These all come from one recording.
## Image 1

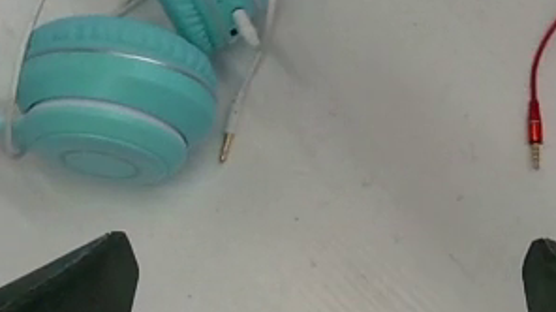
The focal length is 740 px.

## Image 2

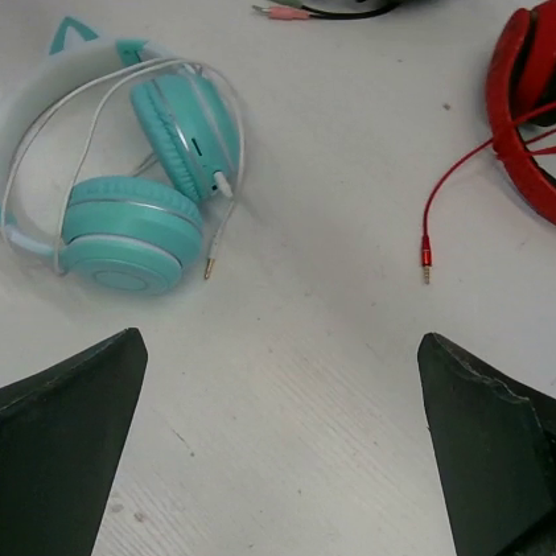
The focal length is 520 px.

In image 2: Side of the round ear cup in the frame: left.
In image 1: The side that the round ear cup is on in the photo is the left.
